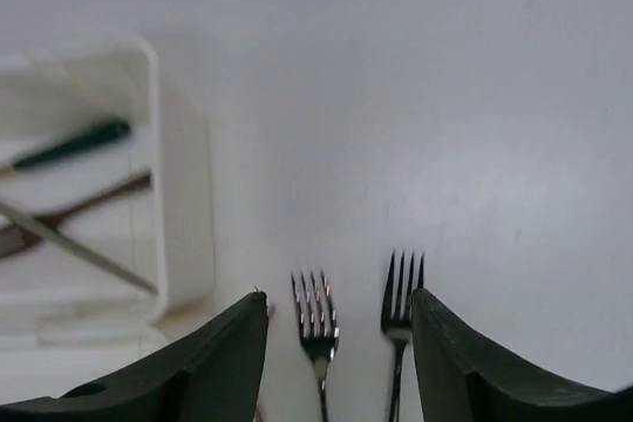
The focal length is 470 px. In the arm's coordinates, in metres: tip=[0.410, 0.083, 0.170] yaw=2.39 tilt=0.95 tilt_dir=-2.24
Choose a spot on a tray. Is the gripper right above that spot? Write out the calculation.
Tray: pixel (109, 225)
Where the gripper would land: (374, 286)
Gap right in the image ~ -0.175 m
Gap up in the image ~ 0.041 m
Image right, in the arm's axes = (cos(yaw), sin(yaw)) = (cos(2.39), sin(2.39)) = (-0.731, 0.683)
Image up, in the arm's axes = (-sin(yaw), cos(yaw)) = (-0.683, -0.731)
Move = gap right * image right + gap up * image up = -0.175 * (-0.731, 0.683) + 0.041 * (-0.683, -0.731) = (0.100, -0.149) m
New position = tip + move = (0.410, 0.083) + (0.100, -0.149) = (0.510, -0.066) m
Length of the move = sqrt(0.100**2 + (-0.149)**2) = 0.179 m
Lined up (within 0.02 m)? 0.179 >= 0.02, so no
